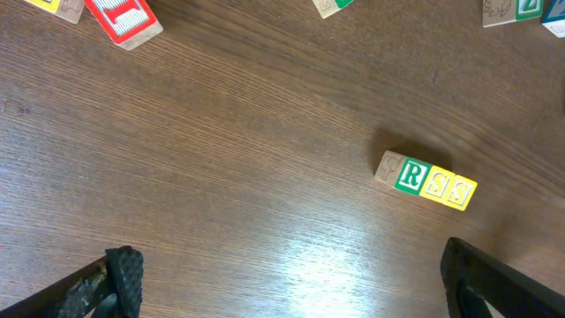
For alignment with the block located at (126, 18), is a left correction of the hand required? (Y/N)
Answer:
Y.
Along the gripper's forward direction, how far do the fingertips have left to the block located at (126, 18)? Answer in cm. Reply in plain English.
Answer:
The forward offset of the block located at (126, 18) from the gripper's fingertips along the approach axis is 12.0 cm.
